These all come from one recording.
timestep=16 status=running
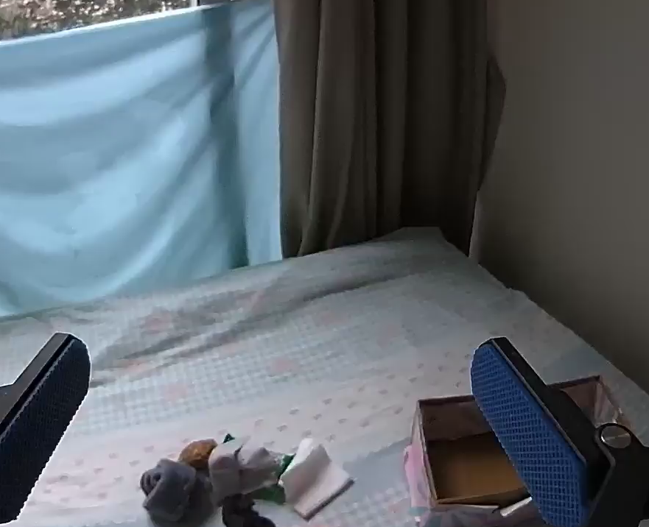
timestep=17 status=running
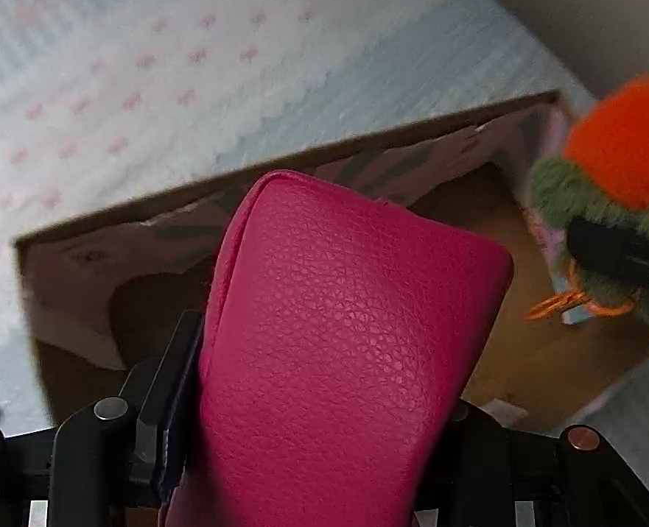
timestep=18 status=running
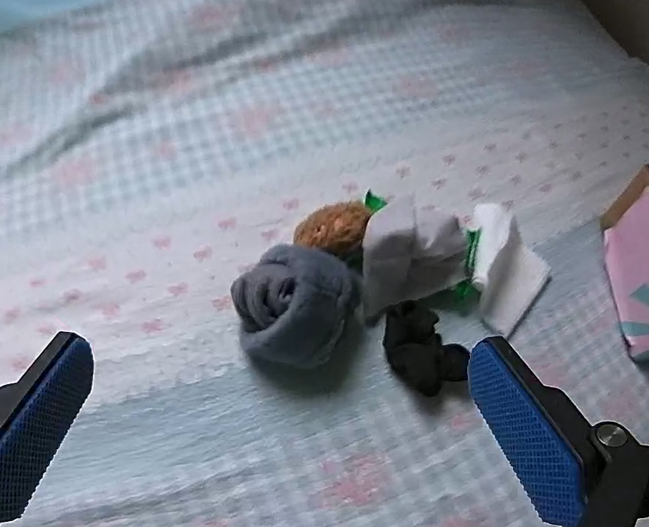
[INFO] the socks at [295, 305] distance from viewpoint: 29.4 cm
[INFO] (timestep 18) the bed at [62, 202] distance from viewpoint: 37.8 cm
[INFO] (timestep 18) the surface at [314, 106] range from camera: 47.3 cm
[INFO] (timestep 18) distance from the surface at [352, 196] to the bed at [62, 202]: 28.0 cm
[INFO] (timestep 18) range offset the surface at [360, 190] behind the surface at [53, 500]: 16.9 cm
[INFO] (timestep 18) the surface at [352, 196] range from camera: 42.6 cm
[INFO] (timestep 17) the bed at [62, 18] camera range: 29.7 cm
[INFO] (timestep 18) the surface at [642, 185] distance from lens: 37.6 cm
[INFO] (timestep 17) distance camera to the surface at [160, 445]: 7.4 cm
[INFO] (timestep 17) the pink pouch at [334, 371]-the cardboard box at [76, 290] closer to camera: The pink pouch
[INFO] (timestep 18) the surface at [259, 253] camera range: 38.8 cm
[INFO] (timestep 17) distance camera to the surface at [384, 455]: 7.5 cm
